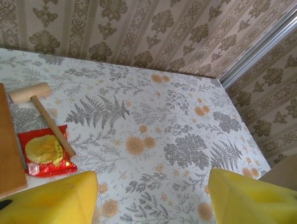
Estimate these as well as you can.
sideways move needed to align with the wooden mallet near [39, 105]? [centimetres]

22.5 to the left

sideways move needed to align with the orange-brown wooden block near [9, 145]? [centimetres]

24.0 to the left

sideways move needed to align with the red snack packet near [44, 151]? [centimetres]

18.7 to the left

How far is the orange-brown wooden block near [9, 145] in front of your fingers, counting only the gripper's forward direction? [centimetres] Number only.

17.7

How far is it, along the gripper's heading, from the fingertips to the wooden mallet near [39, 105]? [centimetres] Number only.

26.1

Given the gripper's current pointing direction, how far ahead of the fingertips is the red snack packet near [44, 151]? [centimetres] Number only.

18.2

